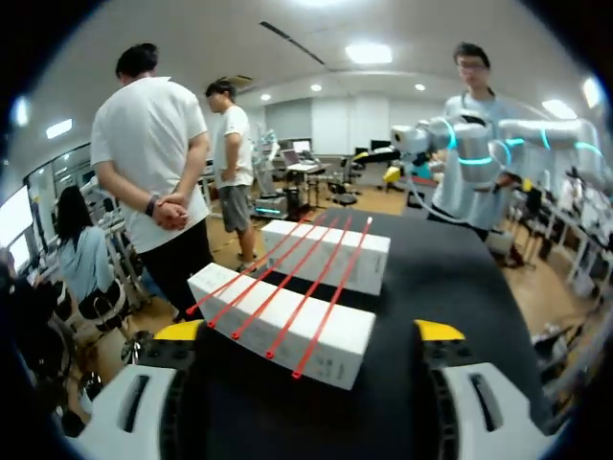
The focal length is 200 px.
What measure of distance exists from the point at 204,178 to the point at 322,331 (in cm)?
367.1

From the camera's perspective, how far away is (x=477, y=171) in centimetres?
37.6

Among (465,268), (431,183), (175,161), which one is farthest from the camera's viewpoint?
(431,183)

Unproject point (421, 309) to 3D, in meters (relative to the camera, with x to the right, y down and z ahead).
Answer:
(0.226, 0.148, 0.350)

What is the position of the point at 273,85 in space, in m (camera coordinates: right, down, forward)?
(-0.803, -3.233, 3.422)

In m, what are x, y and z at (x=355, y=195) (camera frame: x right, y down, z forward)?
(0.936, -0.866, 4.109)

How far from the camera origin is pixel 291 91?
4.055m

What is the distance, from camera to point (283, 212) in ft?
9.248

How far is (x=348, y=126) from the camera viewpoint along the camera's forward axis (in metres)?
4.675

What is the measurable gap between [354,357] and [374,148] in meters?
4.887

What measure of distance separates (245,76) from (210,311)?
4145 millimetres

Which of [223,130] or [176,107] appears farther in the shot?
[223,130]

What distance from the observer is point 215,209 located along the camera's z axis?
12.235 ft

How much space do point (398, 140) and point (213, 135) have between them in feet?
16.430

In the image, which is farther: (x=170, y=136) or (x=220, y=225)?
(x=220, y=225)

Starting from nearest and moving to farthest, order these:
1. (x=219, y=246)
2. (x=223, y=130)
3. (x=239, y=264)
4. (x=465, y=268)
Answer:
(x=465, y=268) < (x=223, y=130) < (x=239, y=264) < (x=219, y=246)

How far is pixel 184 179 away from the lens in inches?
24.09

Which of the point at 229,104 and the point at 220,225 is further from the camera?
the point at 220,225

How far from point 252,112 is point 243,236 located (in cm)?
513.5

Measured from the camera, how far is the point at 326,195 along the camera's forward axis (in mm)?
4097

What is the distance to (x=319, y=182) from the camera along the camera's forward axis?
5.168 metres

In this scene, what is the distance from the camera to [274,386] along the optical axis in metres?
0.228

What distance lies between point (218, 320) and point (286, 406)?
0.565 ft
